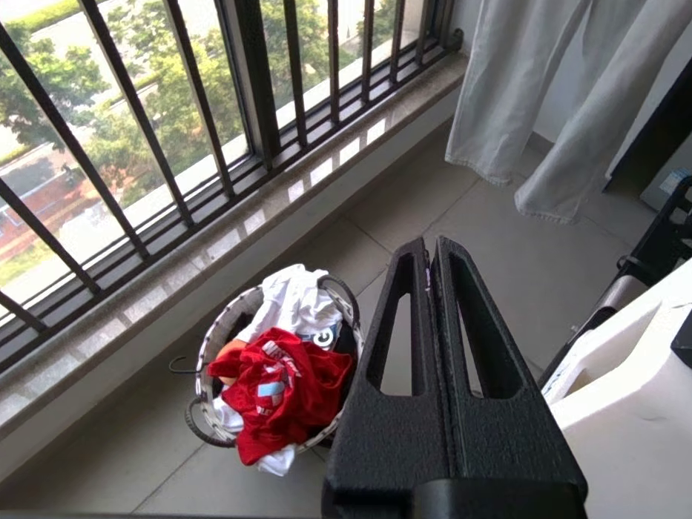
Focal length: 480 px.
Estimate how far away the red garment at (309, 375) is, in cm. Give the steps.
True size ≈ 26.3 cm
Endpoints: (233, 408), (351, 358)
Size in the image = √((351 - 233)² + (408 - 358)²) = 128 px
Depth = focal length × true size / size in the image = 480 × 26.3 / 128 = 98.6 cm
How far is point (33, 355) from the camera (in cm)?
105.9
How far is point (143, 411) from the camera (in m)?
1.311
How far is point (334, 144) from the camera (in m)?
1.443
